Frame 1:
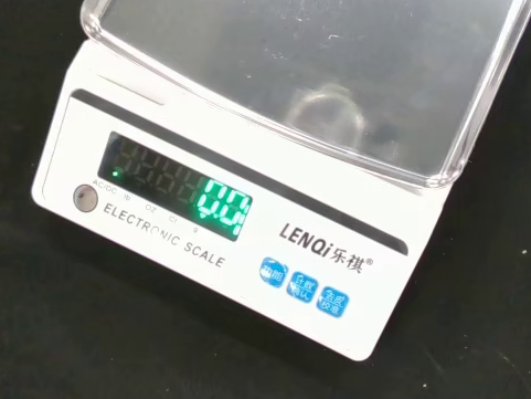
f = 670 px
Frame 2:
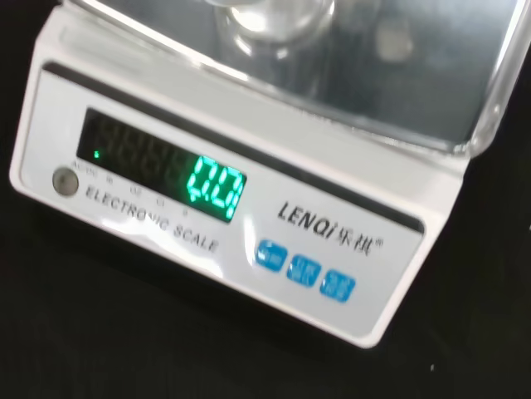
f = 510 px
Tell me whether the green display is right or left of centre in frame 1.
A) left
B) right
A)
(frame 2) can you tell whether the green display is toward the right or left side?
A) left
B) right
A)
